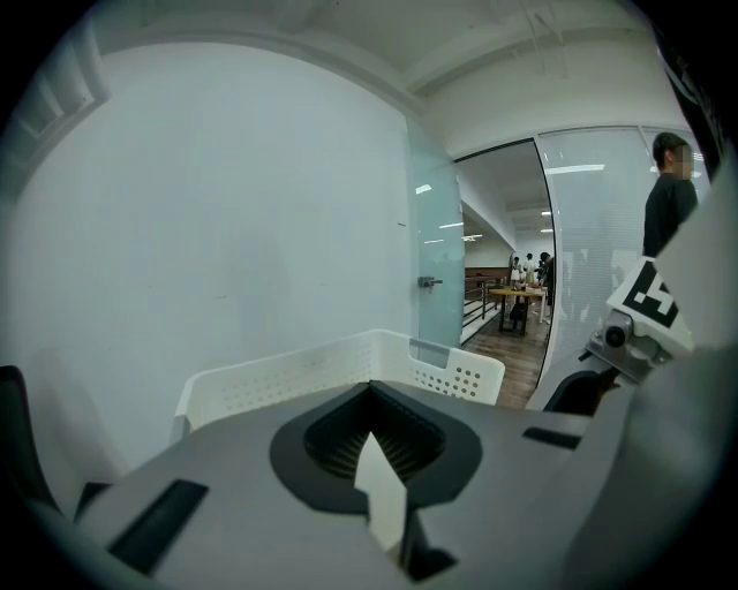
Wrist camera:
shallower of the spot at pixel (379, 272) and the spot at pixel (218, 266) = spot at pixel (218, 266)
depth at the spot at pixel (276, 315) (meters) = 0.689
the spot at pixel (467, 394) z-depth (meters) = 0.234
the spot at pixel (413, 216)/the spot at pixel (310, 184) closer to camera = spot at pixel (310, 184)
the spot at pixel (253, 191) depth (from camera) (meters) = 0.577
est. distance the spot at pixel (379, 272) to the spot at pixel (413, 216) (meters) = 0.527
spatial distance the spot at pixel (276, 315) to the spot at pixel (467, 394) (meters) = 0.720
